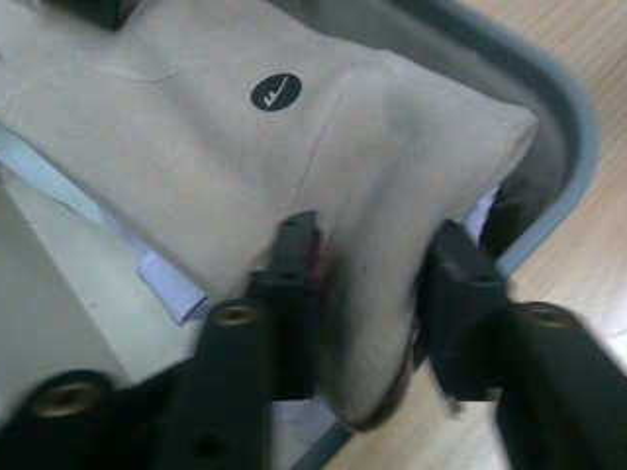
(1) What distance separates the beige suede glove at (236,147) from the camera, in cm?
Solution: About 11.6 centimetres.
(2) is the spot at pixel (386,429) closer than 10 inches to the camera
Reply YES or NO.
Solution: YES
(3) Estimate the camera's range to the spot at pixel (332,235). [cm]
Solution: It's roughly 10.1 centimetres from the lens.
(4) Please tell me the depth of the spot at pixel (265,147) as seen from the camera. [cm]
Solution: Approximately 11.3 centimetres.
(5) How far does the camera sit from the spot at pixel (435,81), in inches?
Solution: Depth: 4.2 inches.
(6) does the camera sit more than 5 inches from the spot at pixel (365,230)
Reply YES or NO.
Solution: NO
